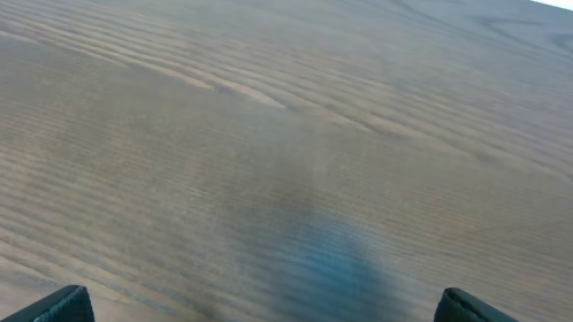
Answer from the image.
Say which is more distant from the camera: the spot at pixel [12, 60] or the spot at pixel [366, 68]. Answer: the spot at pixel [366, 68]
Need to know if the spot at pixel [196, 96] is further from the camera than the spot at pixel [30, 301]. True or false? Answer: true
How far is the spot at pixel [470, 104] from where the picture was taken? Round it. Say it as you would aloud. Answer: thirty-six centimetres
Guess how far the spot at pixel [234, 90] is from the lens. Round it. Say it as you would aloud. Answer: thirty-one centimetres
Tell me how far it is between the spot at pixel [388, 197] and the spot at pixel [366, 68]. Round it. Say it as you would aloud. Answer: fifteen centimetres
Can you tell if the spot at pixel [388, 197] is more than 60 centimetres away from the camera? True or false? Answer: false
